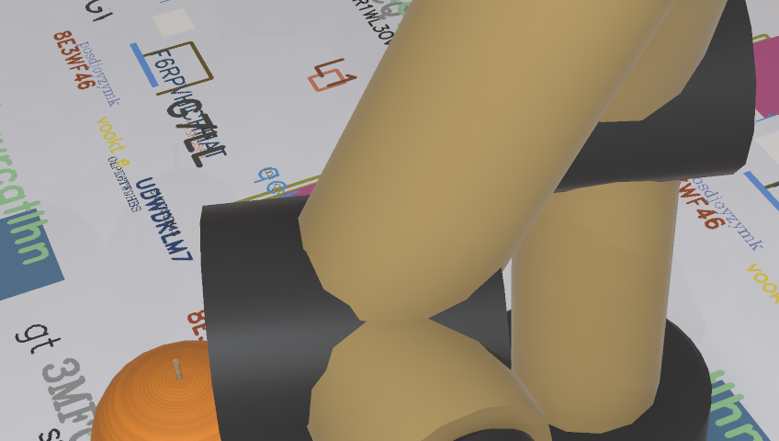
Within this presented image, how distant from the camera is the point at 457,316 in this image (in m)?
0.475

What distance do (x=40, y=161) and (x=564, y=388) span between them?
35.4 cm

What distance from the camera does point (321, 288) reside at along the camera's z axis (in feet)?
1.560

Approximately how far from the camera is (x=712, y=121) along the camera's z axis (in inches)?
21.40

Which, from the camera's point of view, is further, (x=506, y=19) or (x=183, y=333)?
(x=183, y=333)

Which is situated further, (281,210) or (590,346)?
(590,346)

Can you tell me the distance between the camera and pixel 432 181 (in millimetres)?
444

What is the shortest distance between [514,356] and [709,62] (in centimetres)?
18.2

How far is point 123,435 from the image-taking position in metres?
0.635

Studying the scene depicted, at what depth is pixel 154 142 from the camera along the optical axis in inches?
34.36

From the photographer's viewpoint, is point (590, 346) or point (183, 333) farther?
point (183, 333)

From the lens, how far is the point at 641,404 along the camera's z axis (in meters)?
0.666

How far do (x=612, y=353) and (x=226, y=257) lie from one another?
20.9 cm

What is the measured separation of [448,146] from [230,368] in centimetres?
9.7

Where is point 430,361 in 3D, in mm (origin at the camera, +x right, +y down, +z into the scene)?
(12, 41, 463)

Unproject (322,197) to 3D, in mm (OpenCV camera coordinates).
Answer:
(-20, -7, 475)

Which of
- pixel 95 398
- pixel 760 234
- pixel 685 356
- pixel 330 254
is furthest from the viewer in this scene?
pixel 760 234

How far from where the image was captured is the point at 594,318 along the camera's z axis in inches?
24.33

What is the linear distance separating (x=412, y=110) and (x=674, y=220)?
207 mm

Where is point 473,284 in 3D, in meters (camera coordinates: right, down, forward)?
(0.025, 0.019, 0.471)

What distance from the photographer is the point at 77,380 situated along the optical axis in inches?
29.42

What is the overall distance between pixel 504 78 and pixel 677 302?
1.210ft

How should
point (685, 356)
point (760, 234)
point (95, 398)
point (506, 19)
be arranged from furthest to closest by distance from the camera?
point (760, 234)
point (95, 398)
point (685, 356)
point (506, 19)
